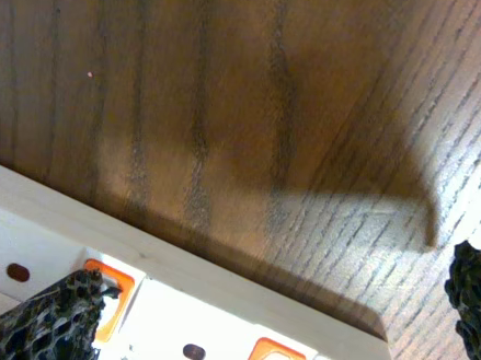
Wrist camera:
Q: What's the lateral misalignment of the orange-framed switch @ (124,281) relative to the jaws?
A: 0.04 m left to line up with the orange-framed switch @ (124,281).
